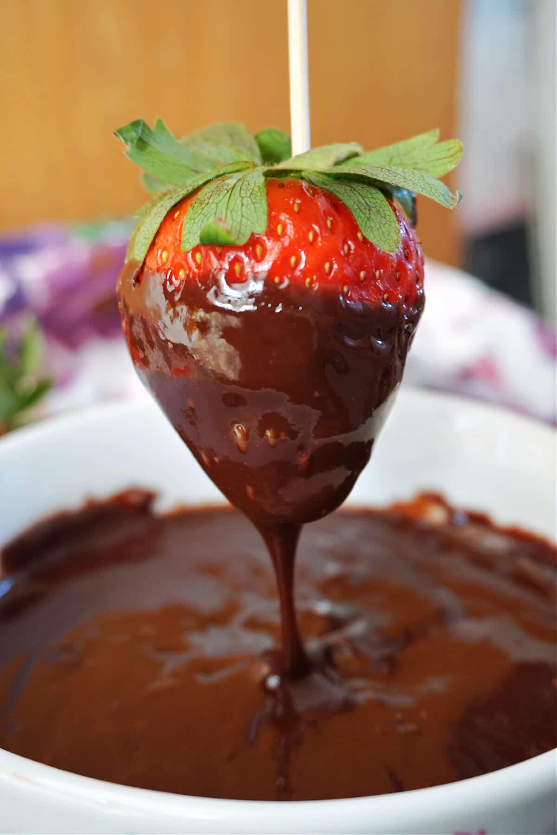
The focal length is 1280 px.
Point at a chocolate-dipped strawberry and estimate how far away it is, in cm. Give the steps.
Pixel: (275, 308)
Edges: (280, 133), (288, 663)
Size in the image = sqrt((288 - 280)^2 + (663 - 133)^2) = 530 px
Real size ≈ 6.3 cm
Distance = focal length * real size / size in the image = 1280 * 6.3 / 530 = 15.2 cm
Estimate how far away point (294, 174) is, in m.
0.152
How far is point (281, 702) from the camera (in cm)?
18.7
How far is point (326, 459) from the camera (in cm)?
16.1
